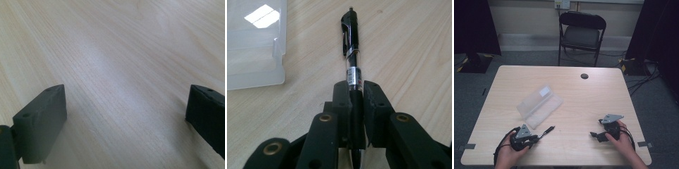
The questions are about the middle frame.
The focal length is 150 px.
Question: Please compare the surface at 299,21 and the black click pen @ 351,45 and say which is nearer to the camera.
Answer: black click pen @ 351,45

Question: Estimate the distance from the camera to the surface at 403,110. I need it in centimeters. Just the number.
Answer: 11.4

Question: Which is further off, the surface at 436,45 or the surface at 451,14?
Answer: surface at 451,14

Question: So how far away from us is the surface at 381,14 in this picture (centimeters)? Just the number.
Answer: 16.5

